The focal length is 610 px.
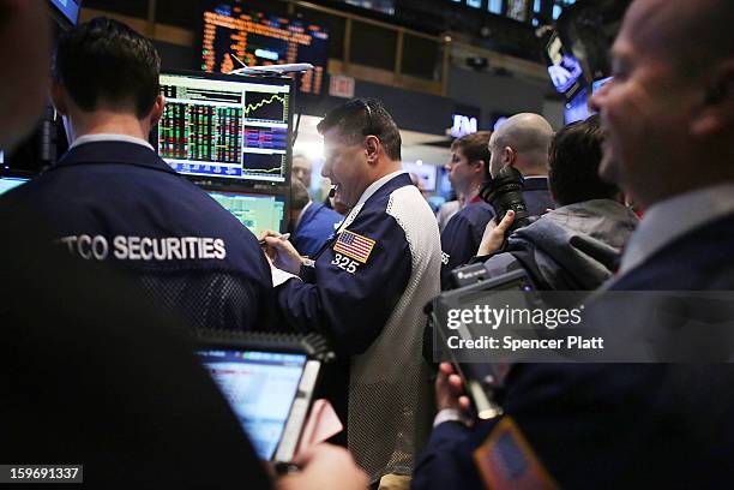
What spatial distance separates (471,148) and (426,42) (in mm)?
5831

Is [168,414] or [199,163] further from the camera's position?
[199,163]

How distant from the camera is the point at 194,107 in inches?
82.0

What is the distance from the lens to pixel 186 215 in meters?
1.27

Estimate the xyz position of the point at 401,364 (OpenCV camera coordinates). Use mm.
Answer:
(114, 398, 2043)

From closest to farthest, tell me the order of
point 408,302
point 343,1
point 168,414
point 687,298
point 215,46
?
1. point 168,414
2. point 687,298
3. point 408,302
4. point 215,46
5. point 343,1

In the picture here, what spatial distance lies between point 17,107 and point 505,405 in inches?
26.2

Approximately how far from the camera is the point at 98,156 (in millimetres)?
1247

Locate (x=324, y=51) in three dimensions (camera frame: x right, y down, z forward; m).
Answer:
(-0.42, -1.91, 6.04)

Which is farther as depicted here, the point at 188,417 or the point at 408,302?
the point at 408,302

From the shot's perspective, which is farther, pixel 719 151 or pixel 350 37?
pixel 350 37

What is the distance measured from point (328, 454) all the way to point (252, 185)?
151 cm

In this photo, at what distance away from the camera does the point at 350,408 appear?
2.03m

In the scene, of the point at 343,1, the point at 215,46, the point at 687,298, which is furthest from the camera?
the point at 343,1

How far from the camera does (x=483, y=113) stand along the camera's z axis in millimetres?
9414

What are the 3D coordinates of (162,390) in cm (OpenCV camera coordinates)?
(-17, 12, 52)

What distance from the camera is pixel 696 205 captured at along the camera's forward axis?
31.0 inches

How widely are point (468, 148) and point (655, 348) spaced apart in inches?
112

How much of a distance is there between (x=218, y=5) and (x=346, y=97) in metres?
2.25

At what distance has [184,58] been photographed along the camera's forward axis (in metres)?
6.48

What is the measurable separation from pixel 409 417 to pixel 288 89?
1218 millimetres

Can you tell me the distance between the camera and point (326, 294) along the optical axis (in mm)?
1855

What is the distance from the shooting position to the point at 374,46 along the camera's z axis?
27.5ft
